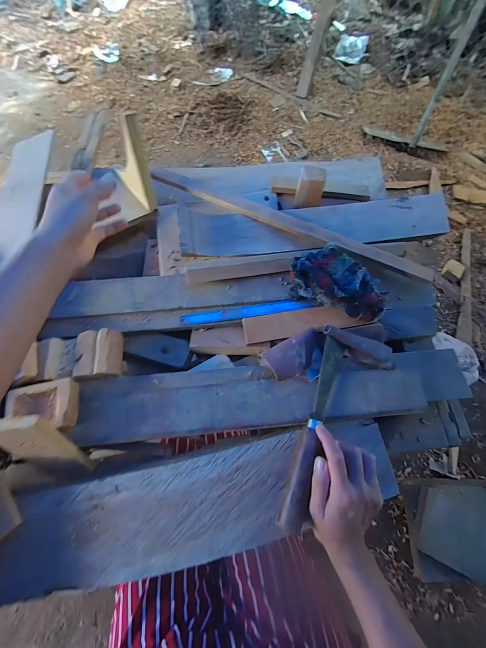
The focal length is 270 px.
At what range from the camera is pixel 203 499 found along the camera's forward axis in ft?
1.168

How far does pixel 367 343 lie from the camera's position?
0.410m

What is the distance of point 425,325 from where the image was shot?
1.456 feet

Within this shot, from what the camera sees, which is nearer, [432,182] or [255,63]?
[432,182]

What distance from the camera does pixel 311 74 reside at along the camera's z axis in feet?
5.408

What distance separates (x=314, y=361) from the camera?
16.53 inches

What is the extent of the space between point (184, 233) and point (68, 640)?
122.6 cm

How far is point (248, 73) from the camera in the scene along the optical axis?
5.901 feet

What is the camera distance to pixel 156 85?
1.752m

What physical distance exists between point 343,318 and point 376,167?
0.440 metres

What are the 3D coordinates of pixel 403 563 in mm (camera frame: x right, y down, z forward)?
(534, 795, 884)

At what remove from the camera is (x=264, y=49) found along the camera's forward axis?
71.01 inches

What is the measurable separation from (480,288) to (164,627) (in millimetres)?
1598

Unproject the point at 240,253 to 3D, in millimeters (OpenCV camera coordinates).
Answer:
(-6, -133, 501)

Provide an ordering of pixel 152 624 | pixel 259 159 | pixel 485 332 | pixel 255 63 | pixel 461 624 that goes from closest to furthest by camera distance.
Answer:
pixel 152 624
pixel 461 624
pixel 485 332
pixel 259 159
pixel 255 63

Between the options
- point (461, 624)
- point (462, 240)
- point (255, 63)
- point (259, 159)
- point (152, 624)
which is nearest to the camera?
point (152, 624)

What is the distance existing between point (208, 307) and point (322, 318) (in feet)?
0.628

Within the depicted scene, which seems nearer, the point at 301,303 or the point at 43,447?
the point at 43,447

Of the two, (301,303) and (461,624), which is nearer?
(301,303)

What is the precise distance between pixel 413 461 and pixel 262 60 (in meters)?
2.485

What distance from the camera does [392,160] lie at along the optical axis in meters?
1.505

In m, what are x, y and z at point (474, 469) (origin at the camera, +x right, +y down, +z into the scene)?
(0.880, 0.551, 1.010)

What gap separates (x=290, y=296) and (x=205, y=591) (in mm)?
469
